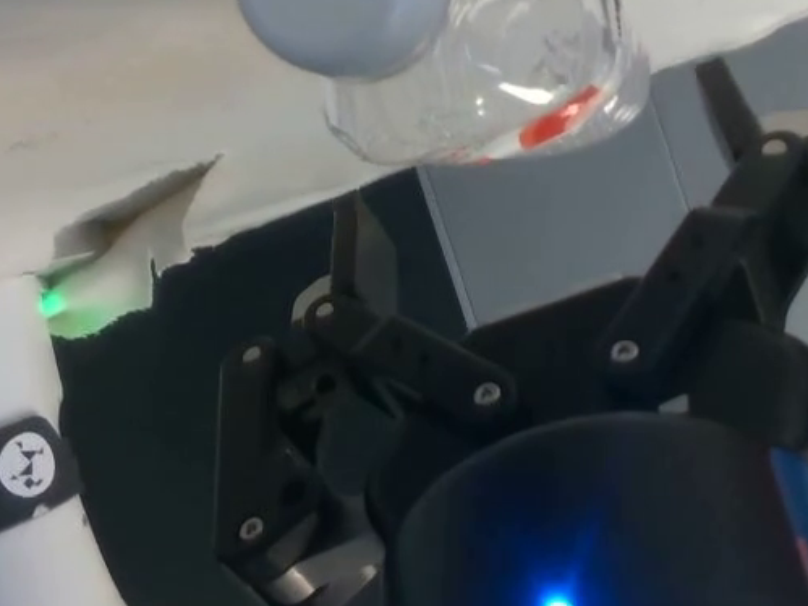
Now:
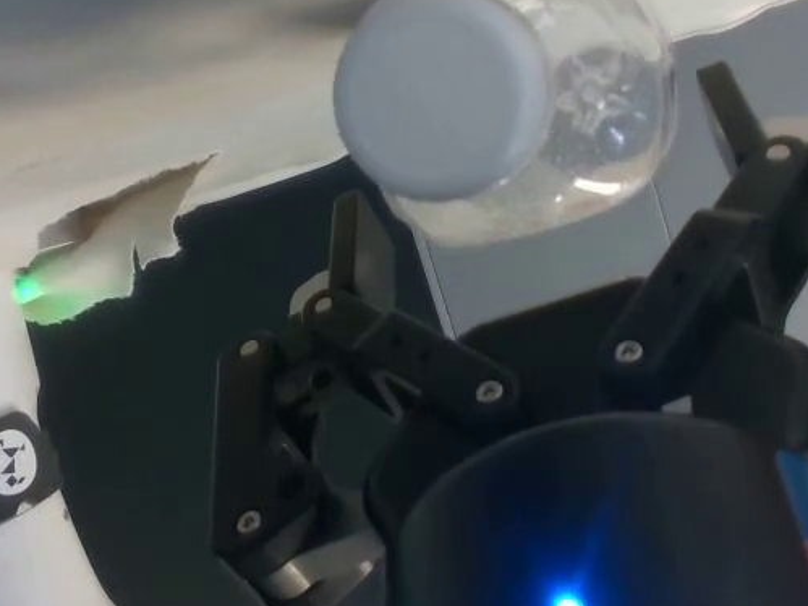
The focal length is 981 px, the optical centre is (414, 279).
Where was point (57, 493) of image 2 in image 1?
[76, 498]
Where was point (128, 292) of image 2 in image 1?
[149, 303]
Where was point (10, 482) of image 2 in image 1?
[27, 483]
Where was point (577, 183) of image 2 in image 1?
[503, 87]
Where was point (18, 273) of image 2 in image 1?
[42, 284]
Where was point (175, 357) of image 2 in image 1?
[208, 388]
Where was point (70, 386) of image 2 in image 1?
[106, 418]
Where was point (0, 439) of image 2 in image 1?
[19, 442]
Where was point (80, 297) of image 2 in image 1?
[103, 310]
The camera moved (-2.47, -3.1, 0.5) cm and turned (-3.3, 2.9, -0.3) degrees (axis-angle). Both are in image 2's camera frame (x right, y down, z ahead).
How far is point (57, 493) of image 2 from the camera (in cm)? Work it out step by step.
In image 1: (76, 498)
Lens distortion: small
Corrected for the turn = (76, 498) rotated by (3.3, -2.9, 0.3) degrees = (23, 441)
Parallax in y = 441 − 493 = -52 px
Pixels from centre = 441 − 279 = 162 px
Depth = (focal length × move down − pixels from centre × move ahead) ÷ parallax = (981 × (-3.1) − 162 × 0.5) ÷ (-52) = (-3041.1 − 81) ÷ (-52) = -3122.1 ÷ (-52) = 60.0 cm
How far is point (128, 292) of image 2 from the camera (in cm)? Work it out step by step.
In image 1: (149, 303)
Lens distortion: small
Corrected for the turn = (149, 303) rotated by (3.3, -2.9, 0.3) degrees = (95, 245)
Parallax in y = 245 − 292 = -47 px
Pixels from centre = 245 − 279 = -34 px
Depth = (focal length × move down − pixels from centre × move ahead) ÷ parallax = (981 × (-3.1) − (-34) × 0.5) ÷ (-47) = (-3041.1 − (-17)) ÷ (-47) = -3024.1 ÷ (-47) = 64.3 cm
